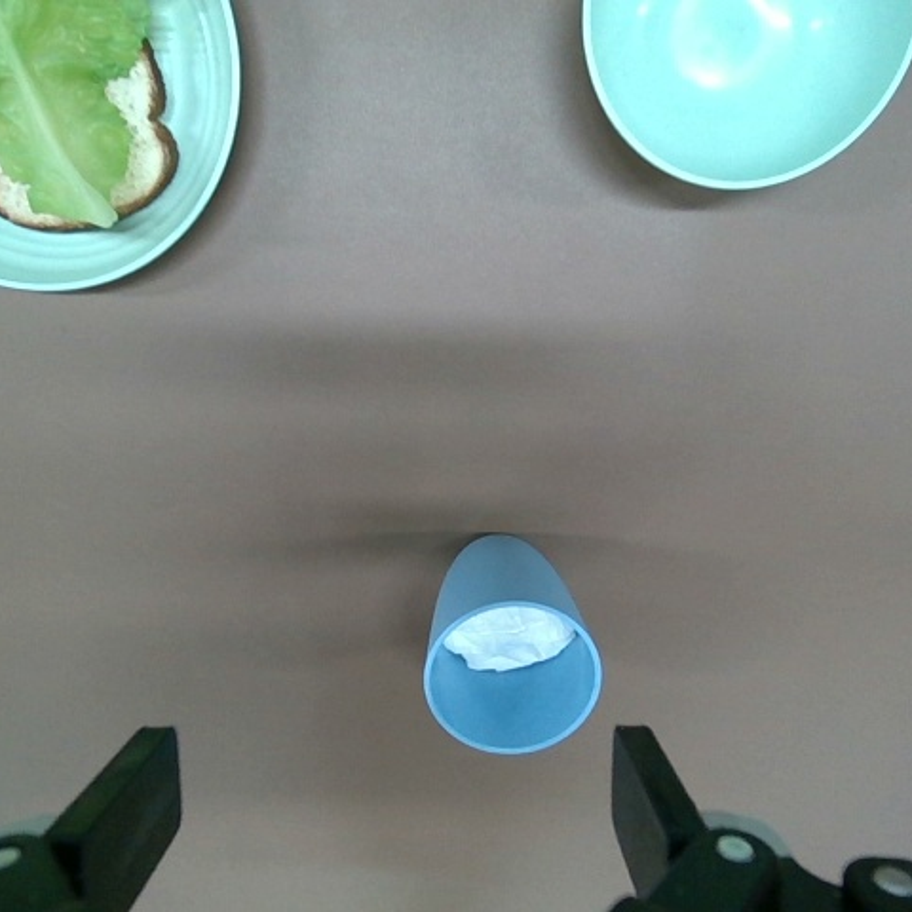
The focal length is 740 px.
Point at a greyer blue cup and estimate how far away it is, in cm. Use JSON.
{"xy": [521, 711], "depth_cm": 36.0}
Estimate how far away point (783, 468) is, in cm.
40.2
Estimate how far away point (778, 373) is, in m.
0.387
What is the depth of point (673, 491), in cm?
40.7
